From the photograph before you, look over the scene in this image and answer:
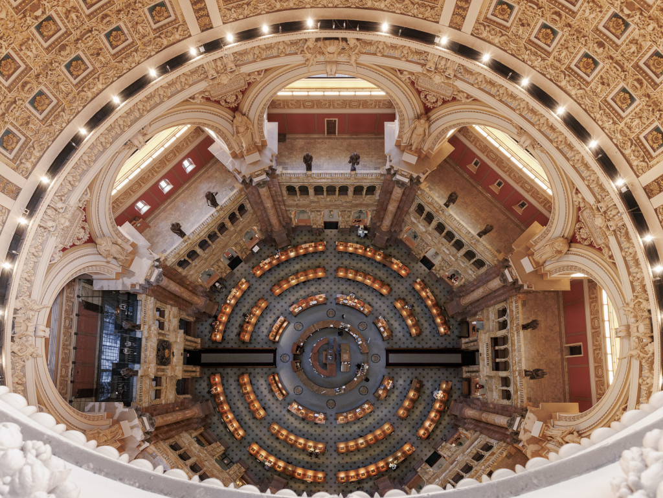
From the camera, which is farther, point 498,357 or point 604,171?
point 498,357

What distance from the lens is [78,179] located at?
16.3 m

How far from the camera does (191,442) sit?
25.3 meters

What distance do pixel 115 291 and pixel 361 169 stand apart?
581 inches

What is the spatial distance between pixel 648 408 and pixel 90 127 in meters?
18.2

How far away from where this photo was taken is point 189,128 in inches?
925

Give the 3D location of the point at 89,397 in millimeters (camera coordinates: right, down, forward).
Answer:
(-11868, 7257, 21656)

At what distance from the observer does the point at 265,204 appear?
82.9ft

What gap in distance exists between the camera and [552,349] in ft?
73.6

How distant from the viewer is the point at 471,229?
943 inches

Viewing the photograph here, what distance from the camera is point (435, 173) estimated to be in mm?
25109

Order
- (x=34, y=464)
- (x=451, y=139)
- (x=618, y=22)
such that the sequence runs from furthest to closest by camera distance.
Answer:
(x=451, y=139) → (x=618, y=22) → (x=34, y=464)

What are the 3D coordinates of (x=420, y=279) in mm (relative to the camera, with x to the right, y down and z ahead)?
(5970, 2041, 29672)

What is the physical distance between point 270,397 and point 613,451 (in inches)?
944

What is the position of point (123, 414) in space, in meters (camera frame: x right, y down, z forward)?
(-9.67, 7.67, 20.56)

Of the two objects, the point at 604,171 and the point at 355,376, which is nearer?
the point at 604,171

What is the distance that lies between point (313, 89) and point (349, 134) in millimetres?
3466

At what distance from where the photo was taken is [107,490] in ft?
26.4

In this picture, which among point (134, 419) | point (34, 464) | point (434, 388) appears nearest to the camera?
point (34, 464)

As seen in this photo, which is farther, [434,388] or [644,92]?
[434,388]

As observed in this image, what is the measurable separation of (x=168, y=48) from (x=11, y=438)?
13420mm

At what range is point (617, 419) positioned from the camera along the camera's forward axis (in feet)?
52.5

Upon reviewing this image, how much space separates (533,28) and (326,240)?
18238 mm
